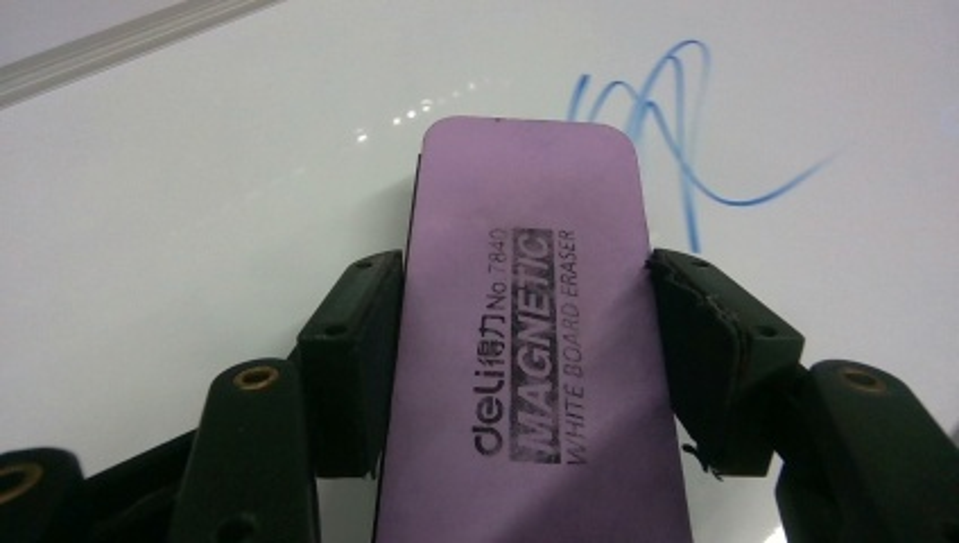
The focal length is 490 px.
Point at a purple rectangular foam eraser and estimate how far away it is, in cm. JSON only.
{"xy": [534, 451], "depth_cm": 7.6}
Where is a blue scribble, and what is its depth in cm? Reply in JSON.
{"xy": [677, 132], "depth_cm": 15.7}
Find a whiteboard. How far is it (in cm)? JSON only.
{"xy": [209, 168], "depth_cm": 14.3}
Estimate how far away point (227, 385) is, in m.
0.062
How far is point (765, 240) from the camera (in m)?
0.139
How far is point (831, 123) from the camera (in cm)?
16.2
